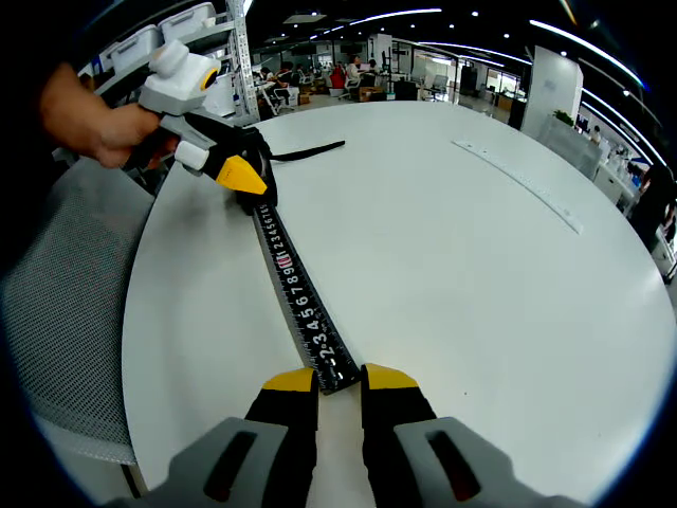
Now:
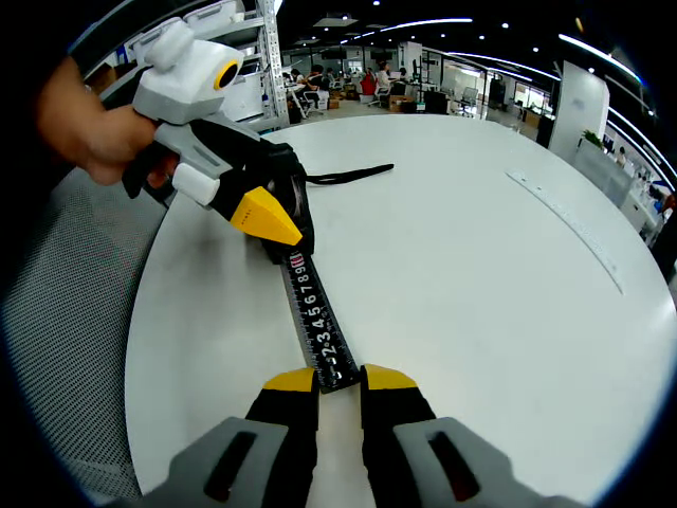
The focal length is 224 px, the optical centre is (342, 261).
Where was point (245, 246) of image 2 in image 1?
[226, 211]
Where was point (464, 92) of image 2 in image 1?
[435, 80]
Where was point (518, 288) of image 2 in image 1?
[451, 219]
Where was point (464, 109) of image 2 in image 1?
[435, 97]
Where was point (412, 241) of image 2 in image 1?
[355, 192]
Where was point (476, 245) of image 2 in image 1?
[411, 191]
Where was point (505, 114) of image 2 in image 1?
[477, 100]
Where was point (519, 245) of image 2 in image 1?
[455, 191]
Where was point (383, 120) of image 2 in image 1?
[344, 109]
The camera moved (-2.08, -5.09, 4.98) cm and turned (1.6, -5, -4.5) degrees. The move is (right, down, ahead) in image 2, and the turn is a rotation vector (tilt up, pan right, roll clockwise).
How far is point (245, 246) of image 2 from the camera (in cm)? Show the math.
Same point in image 1: (226, 211)
Lens distortion: too large to triangulate
Estimated depth ≈ 20.5 cm
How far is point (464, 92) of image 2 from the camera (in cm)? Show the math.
Same point in image 1: (435, 80)
Lens distortion: too large to triangulate
Estimated depth ≈ 355.2 cm
